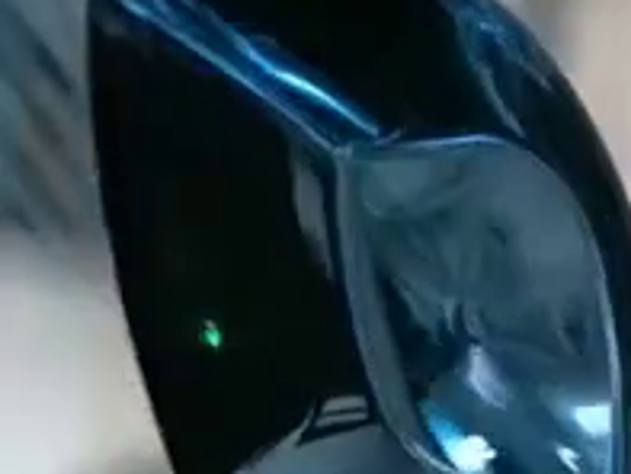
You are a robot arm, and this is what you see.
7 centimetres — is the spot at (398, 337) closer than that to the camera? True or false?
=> False.
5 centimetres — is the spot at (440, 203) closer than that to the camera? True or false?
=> False.
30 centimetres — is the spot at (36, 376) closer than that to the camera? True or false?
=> False.
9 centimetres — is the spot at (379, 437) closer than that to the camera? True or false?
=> False.
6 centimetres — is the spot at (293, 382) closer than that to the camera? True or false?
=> False.
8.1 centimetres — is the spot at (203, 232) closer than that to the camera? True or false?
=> False.
